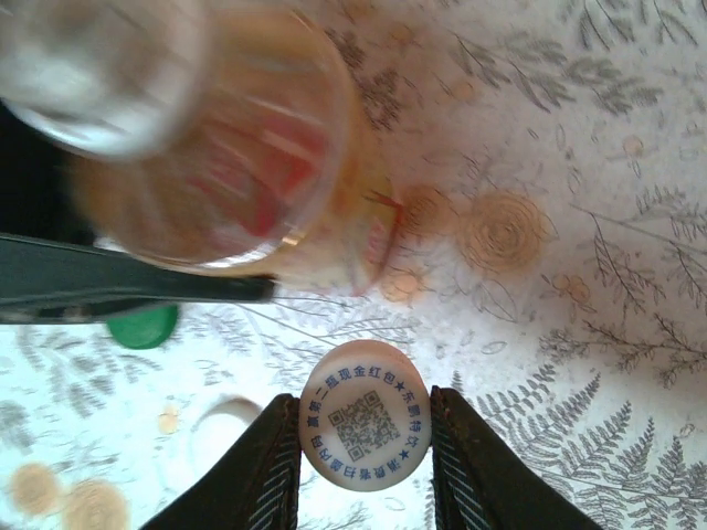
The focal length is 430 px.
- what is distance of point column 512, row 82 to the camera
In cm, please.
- Depth: 22.2 cm.
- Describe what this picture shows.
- A black gripper holds a round white cap printed with a QR code above a patterned tablecloth, with a blurry bottle-like container and a green round object nearby.
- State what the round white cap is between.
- the two black gripper fingers
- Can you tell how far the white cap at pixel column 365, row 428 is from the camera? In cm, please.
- Its depth is about 8.7 cm.
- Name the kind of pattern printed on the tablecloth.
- flowers and fern-like leaves
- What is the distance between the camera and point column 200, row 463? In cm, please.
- It's 22.6 cm away.
